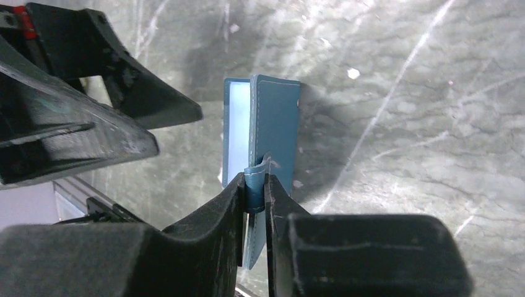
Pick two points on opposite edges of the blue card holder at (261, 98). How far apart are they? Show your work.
Actual span ≈ 10.4 cm
Edge pixels: (258, 257), (262, 75)
Span in the image = √((262 − 258)² + (257 − 75)²) = 182 px
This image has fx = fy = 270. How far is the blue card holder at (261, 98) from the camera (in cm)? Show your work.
Depth = focal length × actual span / span in the image = 270 × 10.4 / 182 = 15.4 cm
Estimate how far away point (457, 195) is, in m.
0.16
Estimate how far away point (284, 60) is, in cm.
20.6
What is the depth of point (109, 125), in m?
0.14
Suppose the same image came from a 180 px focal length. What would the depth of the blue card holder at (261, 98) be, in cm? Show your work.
Depth = focal length × actual span / span in the image = 180 × 10.4 / 182 = 10.3 cm
